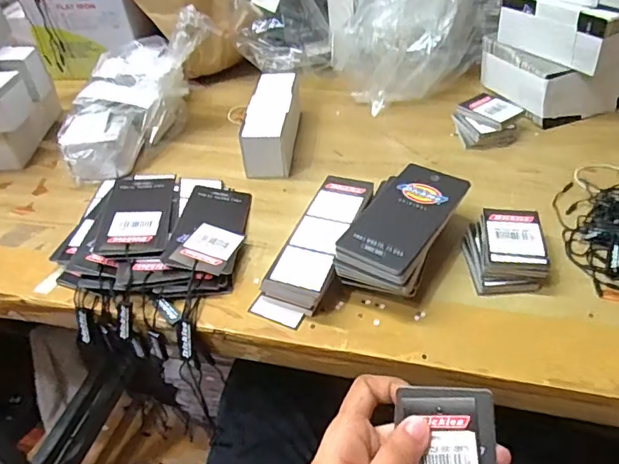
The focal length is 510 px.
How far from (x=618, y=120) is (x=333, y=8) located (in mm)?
321

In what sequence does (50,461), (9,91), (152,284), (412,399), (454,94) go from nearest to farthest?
(412,399) → (152,284) → (9,91) → (454,94) → (50,461)

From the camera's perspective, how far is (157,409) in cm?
101.6

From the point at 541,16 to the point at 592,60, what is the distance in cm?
6.4

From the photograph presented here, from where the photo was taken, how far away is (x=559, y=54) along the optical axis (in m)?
0.474

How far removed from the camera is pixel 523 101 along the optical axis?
49.4 cm

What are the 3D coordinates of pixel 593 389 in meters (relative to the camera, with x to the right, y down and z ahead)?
(0.159, 0.088, 0.287)

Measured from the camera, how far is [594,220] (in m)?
0.380

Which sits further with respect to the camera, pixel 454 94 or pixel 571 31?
pixel 454 94

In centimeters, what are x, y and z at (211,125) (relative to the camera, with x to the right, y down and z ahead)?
(-10.2, -11.1, 53.3)

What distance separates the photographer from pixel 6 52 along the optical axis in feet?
1.634

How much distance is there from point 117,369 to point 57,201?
540 mm

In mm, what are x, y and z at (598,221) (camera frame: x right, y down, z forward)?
(213, -8, 378)

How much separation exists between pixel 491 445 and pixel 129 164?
0.380 m

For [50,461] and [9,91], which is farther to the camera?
[50,461]

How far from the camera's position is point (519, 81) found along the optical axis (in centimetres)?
49.7

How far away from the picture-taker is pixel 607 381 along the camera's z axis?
0.952 feet

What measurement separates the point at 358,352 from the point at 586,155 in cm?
29.7

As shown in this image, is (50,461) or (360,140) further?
(50,461)

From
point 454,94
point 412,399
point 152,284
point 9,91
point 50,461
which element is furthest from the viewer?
point 50,461

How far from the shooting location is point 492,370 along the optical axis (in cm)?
30.1

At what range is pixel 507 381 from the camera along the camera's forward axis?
0.970ft

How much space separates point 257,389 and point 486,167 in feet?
0.974
